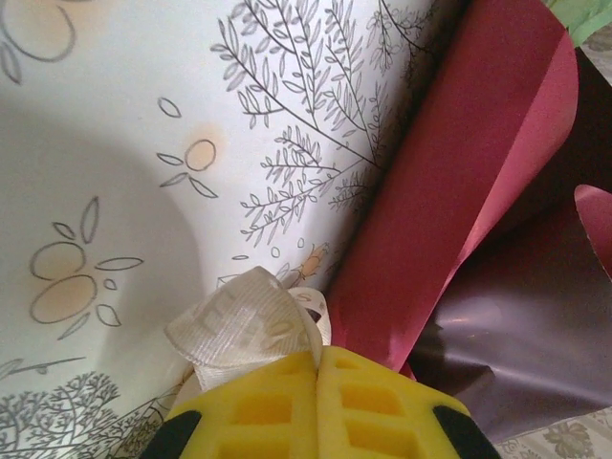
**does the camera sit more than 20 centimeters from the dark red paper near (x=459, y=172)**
No.

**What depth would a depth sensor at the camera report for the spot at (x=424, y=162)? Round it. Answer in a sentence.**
Measured from the camera, the spot at (x=424, y=162) is 14 centimeters away.

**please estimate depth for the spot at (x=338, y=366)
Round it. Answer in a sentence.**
The spot at (x=338, y=366) appears at a camera distance of 8 centimeters.

